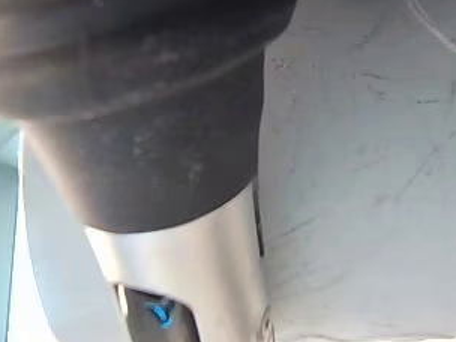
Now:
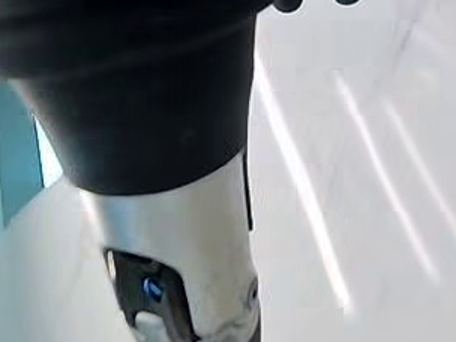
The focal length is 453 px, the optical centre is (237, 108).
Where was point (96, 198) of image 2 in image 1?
on the gripper
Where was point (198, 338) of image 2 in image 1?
on the gripper
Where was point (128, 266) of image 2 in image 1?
on the gripper
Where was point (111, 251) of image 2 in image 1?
on the gripper
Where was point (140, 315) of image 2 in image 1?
on the gripper
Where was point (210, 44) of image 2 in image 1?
on the gripper
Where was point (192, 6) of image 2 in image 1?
on the gripper
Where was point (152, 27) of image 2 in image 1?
on the gripper
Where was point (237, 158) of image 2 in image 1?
on the gripper
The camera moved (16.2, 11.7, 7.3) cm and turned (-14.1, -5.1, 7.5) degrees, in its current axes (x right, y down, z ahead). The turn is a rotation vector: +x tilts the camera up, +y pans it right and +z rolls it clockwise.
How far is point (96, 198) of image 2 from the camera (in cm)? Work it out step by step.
In image 1: it moves with the camera, so can't triangulate
Depth by eye ≈ 5.8 cm
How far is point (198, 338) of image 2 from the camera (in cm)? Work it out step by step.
In image 1: it moves with the camera, so can't triangulate
Depth by eye ≈ 6.5 cm
